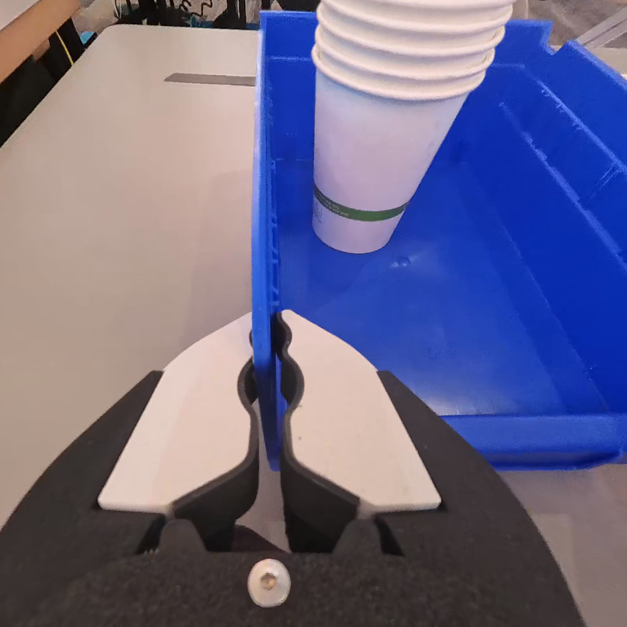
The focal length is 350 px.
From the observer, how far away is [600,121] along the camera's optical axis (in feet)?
0.80

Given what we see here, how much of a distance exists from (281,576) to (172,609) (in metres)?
0.01

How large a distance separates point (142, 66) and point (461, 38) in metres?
0.44

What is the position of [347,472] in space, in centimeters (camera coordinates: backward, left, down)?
(-6.7, -0.6, 3.2)

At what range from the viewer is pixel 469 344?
23.4 cm

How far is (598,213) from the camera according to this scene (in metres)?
0.24

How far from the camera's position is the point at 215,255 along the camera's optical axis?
259 millimetres

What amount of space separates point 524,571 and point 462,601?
0.01m

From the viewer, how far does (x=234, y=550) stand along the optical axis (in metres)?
0.15

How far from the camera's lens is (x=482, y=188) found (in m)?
0.34

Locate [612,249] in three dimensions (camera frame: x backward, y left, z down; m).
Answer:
(-0.223, -0.165, -0.034)

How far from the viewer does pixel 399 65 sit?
17.2 centimetres

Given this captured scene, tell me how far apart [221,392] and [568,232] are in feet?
0.84

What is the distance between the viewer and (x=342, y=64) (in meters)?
0.18

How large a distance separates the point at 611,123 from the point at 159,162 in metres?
0.33

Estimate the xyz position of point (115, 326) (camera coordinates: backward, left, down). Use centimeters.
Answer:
(-21.0, 12.9, 1.0)

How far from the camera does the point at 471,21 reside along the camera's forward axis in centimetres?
16.4
